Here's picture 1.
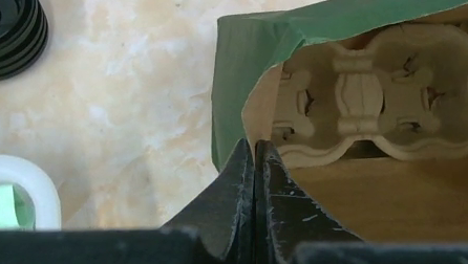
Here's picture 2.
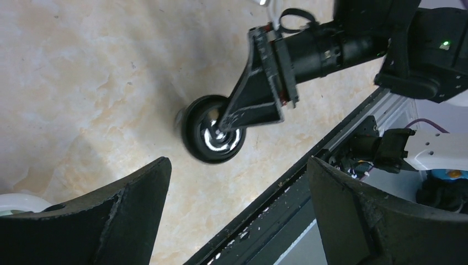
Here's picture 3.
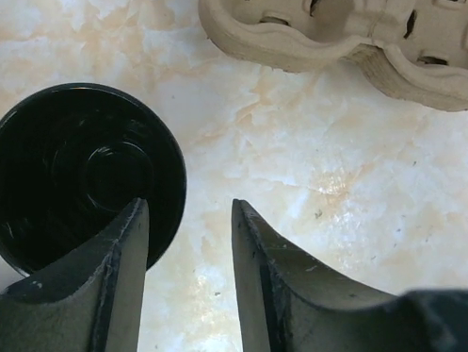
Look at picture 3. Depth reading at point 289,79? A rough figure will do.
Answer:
About 32 cm.
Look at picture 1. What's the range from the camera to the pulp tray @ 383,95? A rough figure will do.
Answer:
36 cm.
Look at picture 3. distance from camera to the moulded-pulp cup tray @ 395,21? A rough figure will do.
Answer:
The camera is 25 cm from the moulded-pulp cup tray @ 395,21.
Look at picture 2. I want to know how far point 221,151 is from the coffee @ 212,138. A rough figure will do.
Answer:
approx 2 cm
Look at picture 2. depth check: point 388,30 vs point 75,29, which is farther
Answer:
I'd go with point 75,29.
